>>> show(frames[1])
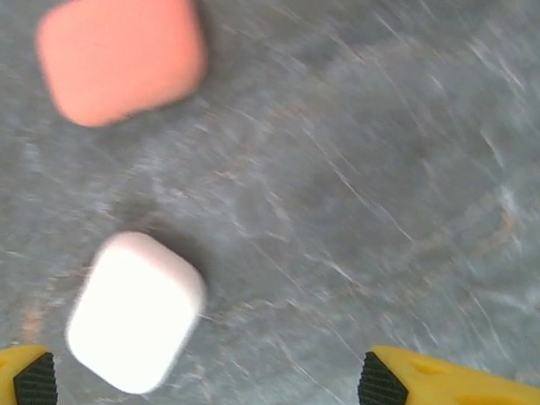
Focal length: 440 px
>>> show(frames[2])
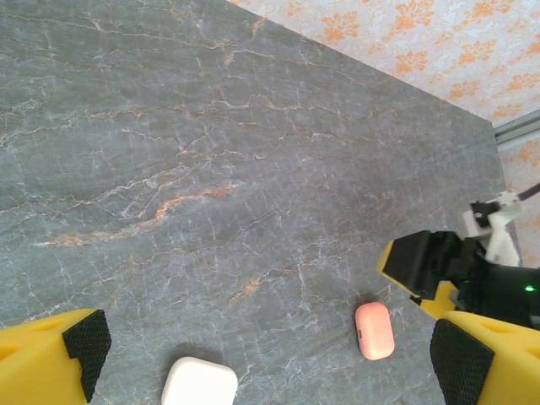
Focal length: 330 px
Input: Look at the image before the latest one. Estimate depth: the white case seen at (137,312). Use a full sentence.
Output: The white case seen at (137,312) appears at a camera distance of 16.0 cm.
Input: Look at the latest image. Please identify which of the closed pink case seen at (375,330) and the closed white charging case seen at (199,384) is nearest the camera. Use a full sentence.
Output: Between the closed white charging case seen at (199,384) and the closed pink case seen at (375,330), the nearer to the camera turns out to be the closed white charging case.
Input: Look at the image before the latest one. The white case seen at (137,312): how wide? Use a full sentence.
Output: The white case seen at (137,312) measures 4.5 cm across.
